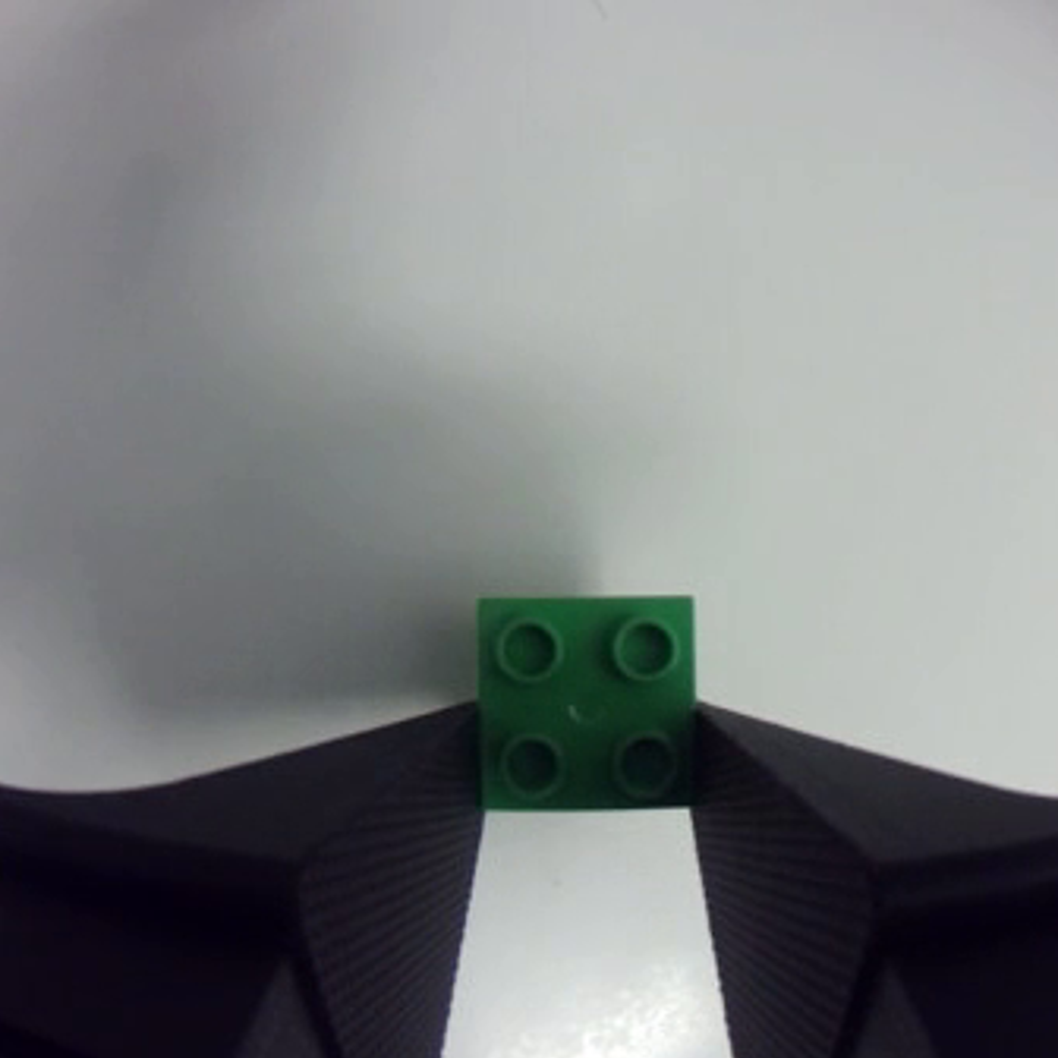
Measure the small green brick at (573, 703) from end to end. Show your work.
Real size ≈ 3.1 cm
Edge pixels: (480, 703), (694, 703)
Size in the image = 694 - 480 = 214 px
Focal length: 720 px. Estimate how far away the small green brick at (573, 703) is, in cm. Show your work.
Distance = focal length * real size / size in the image = 720 * 3.1 / 214 = 10.4 cm
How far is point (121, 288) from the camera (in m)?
0.123
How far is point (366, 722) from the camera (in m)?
0.125
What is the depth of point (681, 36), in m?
0.187
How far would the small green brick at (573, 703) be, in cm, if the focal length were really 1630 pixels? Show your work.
Distance = focal length * real size / size in the image = 1630 * 3.1 / 214 = 23.6 cm
